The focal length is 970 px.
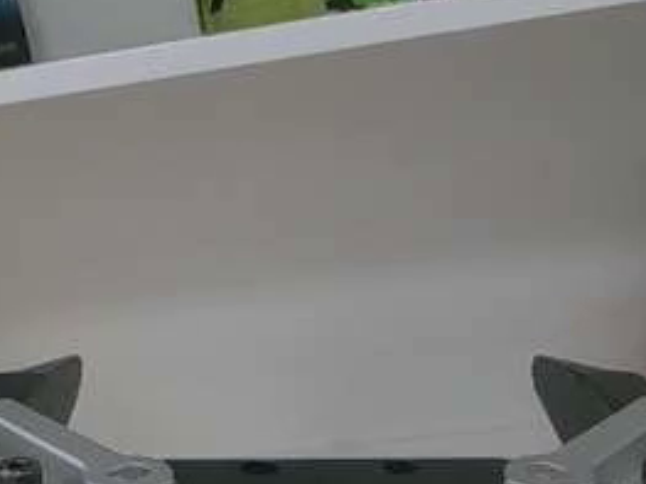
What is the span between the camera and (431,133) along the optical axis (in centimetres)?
74.4

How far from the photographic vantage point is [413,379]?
0.79 m

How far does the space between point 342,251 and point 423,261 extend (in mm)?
64

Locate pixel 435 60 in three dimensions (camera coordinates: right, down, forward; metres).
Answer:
(0.085, -0.138, 0.731)

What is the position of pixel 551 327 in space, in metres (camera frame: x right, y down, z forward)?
(0.177, 0.065, 0.778)

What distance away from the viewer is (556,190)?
75.1 centimetres

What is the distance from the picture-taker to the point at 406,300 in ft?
2.55

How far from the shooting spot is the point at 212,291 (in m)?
0.78

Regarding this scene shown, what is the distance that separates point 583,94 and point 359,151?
173 mm

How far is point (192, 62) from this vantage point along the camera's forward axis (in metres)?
0.44

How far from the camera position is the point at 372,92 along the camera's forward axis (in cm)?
73.9

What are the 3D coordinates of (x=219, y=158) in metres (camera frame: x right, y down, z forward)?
(-0.082, -0.066, 0.756)

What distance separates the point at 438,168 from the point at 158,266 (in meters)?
0.24

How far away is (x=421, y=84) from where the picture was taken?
0.74 meters

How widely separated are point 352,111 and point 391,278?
0.14m

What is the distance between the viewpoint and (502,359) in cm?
78.5

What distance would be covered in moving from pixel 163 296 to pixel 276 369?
109 mm
